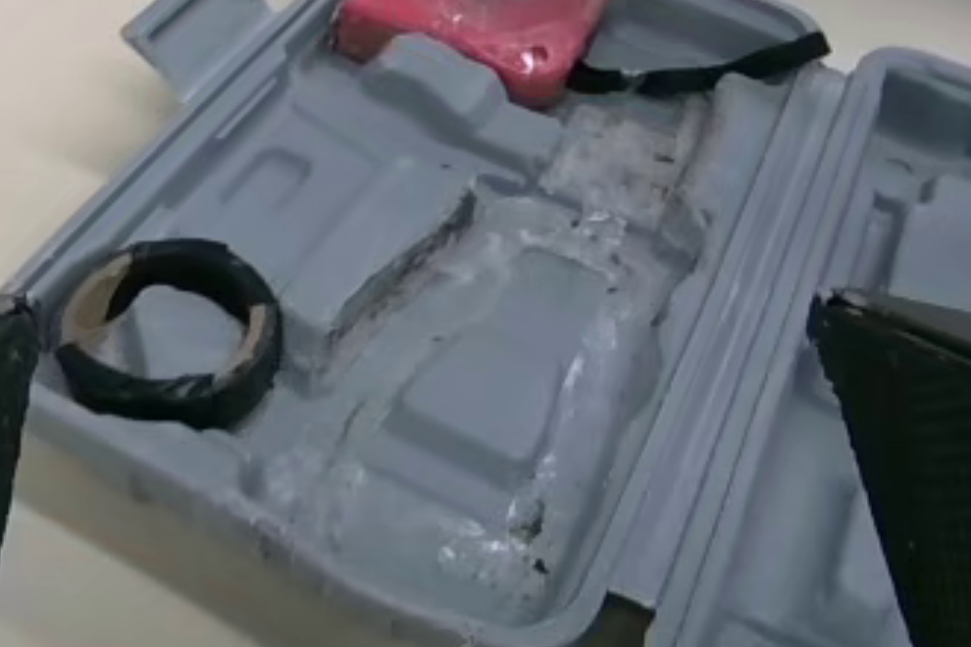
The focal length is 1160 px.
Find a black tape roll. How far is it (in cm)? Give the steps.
Location: (204, 269)
Endpoints: (59, 312), (280, 346)
Apparent span = sqrt((280 - 59)**2 + (346 - 312)**2) = 224 px
True span ~ 4.3 cm
Depth = focal length * true span / apparent span = 1160 * 4.3 / 224 = 22.3 cm
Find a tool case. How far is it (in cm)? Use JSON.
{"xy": [551, 401], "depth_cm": 22.2}
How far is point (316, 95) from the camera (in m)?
0.276
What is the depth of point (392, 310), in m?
0.234
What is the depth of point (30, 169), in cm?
26.9
